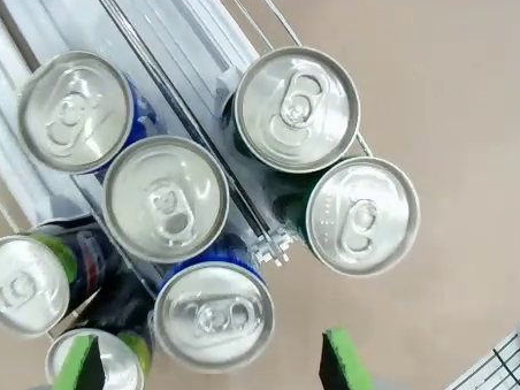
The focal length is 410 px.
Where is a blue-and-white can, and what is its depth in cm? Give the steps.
Pixel: (214, 311)
Endpoints: (162, 347), (263, 281)
Span in pixels = sqrt((263 - 162)^2 + (347 - 281)^2) = 121 px
True span ≈ 5.3 cm
Distance from the camera = focal length * true span / span in pixels = 410 * 5.3 / 121 = 18.0 cm
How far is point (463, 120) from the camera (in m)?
0.303
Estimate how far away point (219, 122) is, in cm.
29.8
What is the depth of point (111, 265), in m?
0.266
